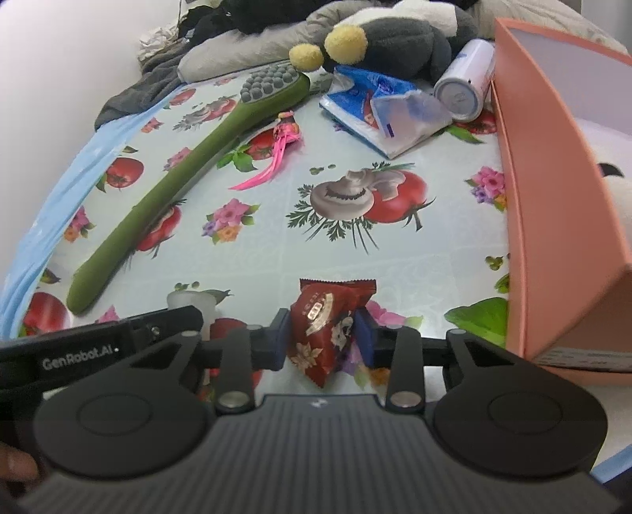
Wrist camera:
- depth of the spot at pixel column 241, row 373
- About 67mm
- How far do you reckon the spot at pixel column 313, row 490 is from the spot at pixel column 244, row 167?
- About 326mm
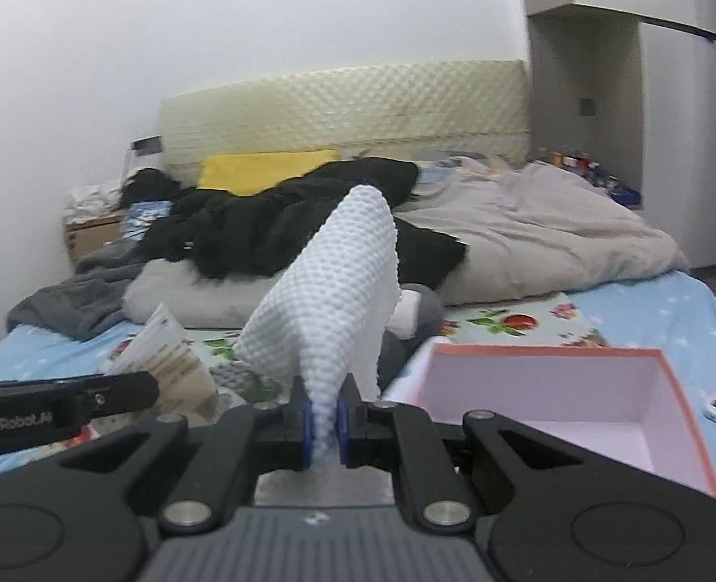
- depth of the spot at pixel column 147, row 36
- About 1820mm
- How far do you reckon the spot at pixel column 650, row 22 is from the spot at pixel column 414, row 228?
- About 1675mm
